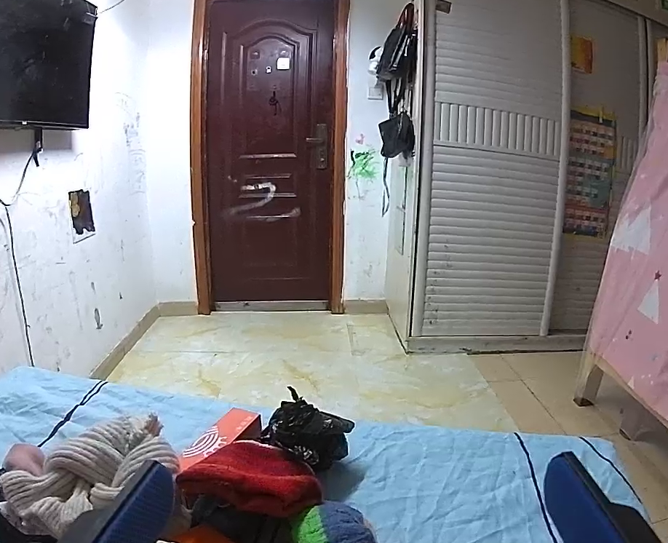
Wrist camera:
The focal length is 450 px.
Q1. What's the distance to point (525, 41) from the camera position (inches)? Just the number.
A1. 73.0

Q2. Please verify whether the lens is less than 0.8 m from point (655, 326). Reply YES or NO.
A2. NO.

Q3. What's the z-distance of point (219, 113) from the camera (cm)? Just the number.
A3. 250.0

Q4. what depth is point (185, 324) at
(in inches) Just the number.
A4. 100.8

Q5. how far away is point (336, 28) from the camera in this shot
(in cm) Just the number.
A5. 236.5

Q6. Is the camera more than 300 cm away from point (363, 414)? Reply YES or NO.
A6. NO.

